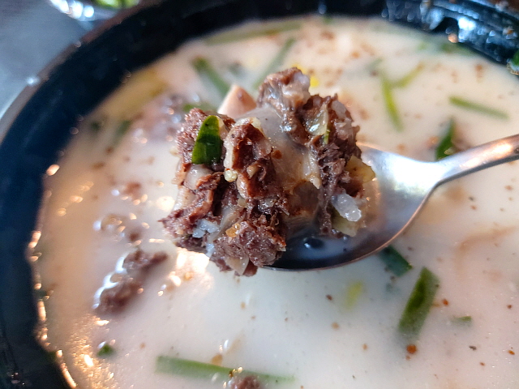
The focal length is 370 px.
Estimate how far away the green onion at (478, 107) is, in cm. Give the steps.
Edges: (449, 98), (508, 117)
Real size ≈ 2.5 cm
Apparent size = sqrt((508 - 449)^2 + (117 - 98)^2) = 62 px
Distance = focal length * real size / apparent size = 370 * 2.5 / 62 = 14.9 cm
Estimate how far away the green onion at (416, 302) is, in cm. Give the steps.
Edges: (432, 273), (405, 336)
Real size ≈ 2.1 cm
Apparent size = sqrt((432 - 405)^2 + (336 - 273)^2) = 69 px
Distance = focal length * real size / apparent size = 370 * 2.1 / 69 = 11.3 cm
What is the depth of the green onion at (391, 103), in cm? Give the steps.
Edges: (382, 76), (398, 131)
Real size ≈ 2.4 cm
Apparent size = sqrt((398 - 382)^2 + (131 - 76)^2) = 57 px
Distance = focal length * real size / apparent size = 370 * 2.4 / 57 = 15.6 cm
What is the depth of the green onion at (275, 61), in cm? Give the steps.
Edges: (294, 38), (256, 88)
Real size ≈ 2.9 cm
Apparent size = sqrt((294 - 256)^2 + (88 - 38)^2) = 63 px
Distance = focal length * real size / apparent size = 370 * 2.9 / 63 = 17.0 cm
